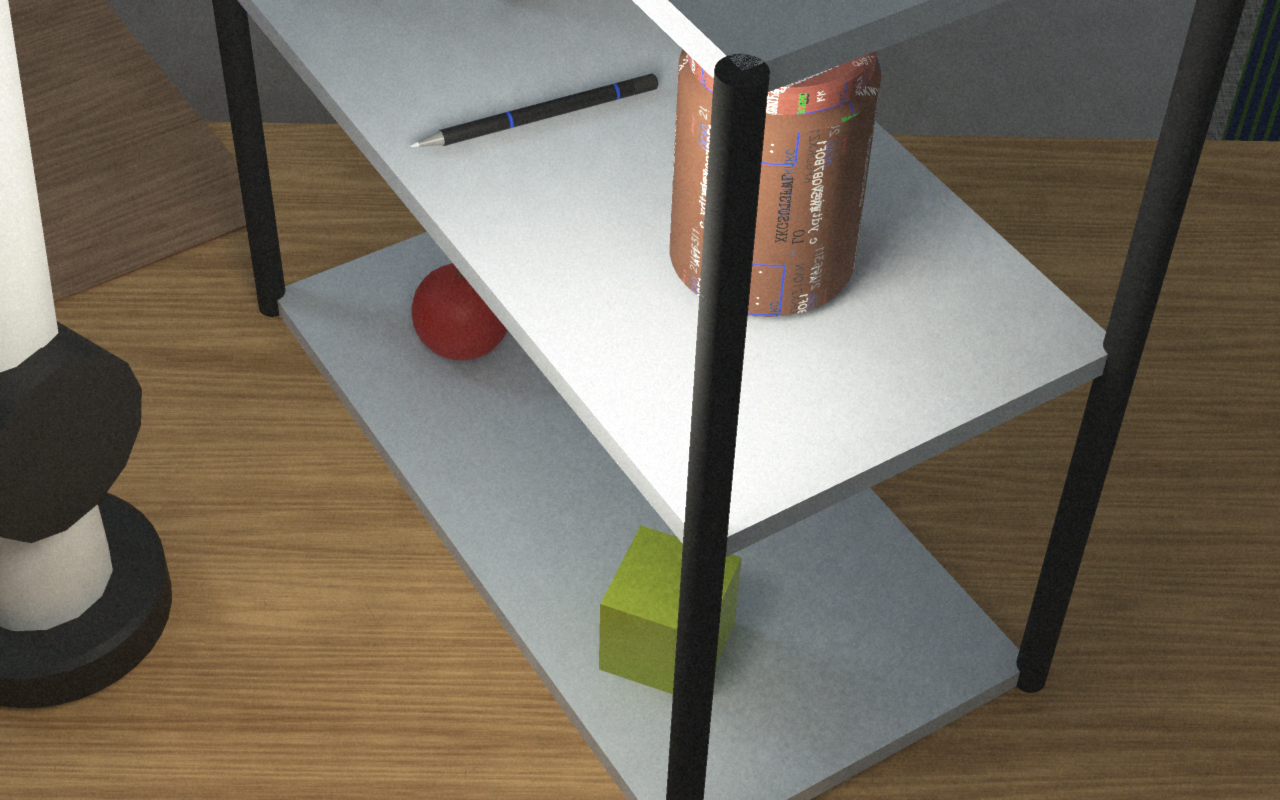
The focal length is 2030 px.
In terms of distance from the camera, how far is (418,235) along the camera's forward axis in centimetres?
136.0

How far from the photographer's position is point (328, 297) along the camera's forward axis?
1316 millimetres

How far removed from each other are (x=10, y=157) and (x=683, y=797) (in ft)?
1.42

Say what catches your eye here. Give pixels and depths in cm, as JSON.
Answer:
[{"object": "cube", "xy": [653, 610], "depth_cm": 107.5}]

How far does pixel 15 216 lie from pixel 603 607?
362mm

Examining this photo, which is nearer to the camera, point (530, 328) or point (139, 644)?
point (530, 328)

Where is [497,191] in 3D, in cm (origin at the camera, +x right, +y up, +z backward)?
(-7.1, 10.4, -101.1)

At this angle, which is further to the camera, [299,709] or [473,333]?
[473,333]

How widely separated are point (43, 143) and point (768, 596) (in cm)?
63.6

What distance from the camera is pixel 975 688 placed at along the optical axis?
44.01 inches

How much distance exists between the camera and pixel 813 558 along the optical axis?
117.8cm

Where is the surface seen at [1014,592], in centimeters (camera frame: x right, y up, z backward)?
(21.8, -11.2, -118.2)

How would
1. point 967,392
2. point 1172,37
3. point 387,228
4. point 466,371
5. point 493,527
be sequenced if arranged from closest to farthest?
point 967,392, point 493,527, point 466,371, point 387,228, point 1172,37

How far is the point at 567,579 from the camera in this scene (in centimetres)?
116.2

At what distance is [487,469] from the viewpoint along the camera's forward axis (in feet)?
4.00

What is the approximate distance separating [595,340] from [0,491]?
0.977 feet

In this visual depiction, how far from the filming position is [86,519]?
1.08 metres

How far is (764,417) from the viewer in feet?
2.99
